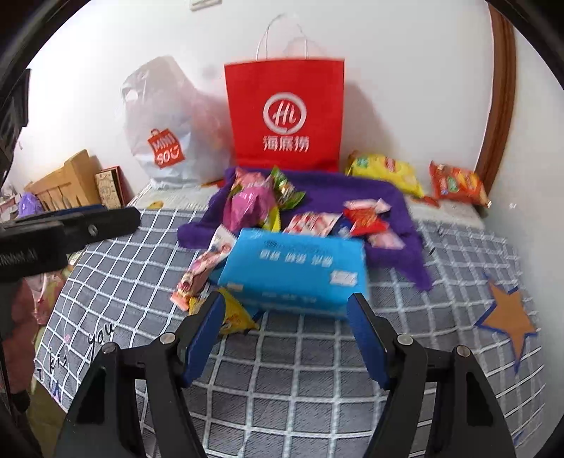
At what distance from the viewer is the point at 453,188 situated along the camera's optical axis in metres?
0.412

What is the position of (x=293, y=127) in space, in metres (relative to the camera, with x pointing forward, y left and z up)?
(0.389, -0.013, 0.223)

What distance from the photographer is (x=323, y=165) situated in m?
0.432

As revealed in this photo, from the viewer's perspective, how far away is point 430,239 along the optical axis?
32.1cm

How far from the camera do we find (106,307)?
238mm

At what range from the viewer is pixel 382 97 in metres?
0.407

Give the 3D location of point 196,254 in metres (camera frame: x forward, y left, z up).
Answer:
(0.321, 0.141, -0.023)

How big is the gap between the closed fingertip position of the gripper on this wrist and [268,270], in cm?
9.9

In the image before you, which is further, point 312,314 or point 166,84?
point 166,84

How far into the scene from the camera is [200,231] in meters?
0.301

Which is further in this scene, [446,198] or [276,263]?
[446,198]

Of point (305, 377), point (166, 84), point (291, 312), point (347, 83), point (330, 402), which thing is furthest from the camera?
point (347, 83)

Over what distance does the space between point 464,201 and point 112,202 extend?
47.88 inches

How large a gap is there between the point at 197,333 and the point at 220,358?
164 mm

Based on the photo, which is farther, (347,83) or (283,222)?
(347,83)

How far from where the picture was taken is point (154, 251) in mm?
322

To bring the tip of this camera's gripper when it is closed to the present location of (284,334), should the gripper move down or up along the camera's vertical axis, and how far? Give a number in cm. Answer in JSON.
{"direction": "down", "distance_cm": 7.0}

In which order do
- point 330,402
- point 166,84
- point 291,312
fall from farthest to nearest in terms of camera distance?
point 166,84, point 291,312, point 330,402

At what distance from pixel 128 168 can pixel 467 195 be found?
1.110m

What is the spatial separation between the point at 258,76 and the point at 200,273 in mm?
360

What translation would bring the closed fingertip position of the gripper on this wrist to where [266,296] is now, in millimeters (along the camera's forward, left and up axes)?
(88, 22, -22)

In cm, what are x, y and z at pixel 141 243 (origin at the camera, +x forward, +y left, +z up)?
(33.8, 26.8, -0.8)

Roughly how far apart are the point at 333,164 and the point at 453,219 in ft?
0.964

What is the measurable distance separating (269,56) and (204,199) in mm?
375

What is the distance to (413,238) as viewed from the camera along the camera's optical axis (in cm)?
28.3

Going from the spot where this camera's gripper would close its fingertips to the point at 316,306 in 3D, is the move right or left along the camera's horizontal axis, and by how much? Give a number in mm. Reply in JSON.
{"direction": "right", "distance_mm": 30}

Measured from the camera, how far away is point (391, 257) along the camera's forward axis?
0.886ft
